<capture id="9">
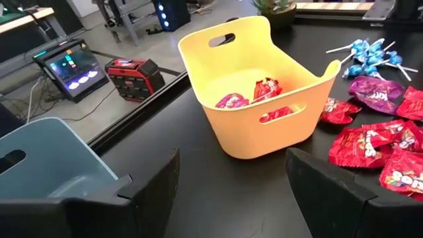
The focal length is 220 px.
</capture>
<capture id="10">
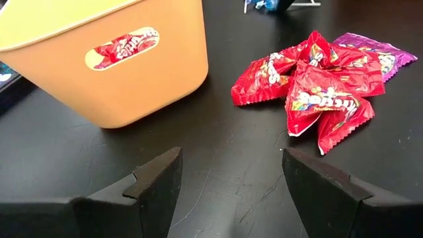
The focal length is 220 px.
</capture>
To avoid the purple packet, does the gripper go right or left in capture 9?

Left

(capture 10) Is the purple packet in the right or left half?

Right

